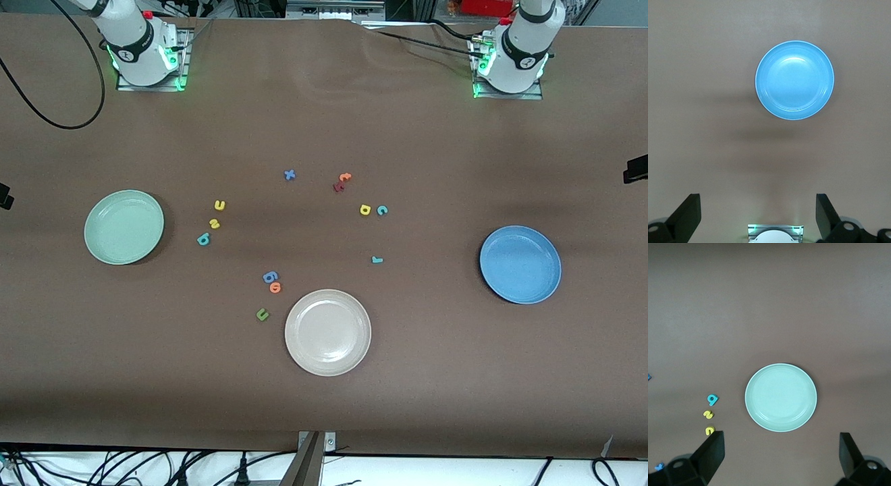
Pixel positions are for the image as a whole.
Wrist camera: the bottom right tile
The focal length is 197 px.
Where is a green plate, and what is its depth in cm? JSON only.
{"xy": [780, 397], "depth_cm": 56.2}
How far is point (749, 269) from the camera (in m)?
0.505
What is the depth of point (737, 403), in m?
0.568
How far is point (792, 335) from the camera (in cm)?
53.6
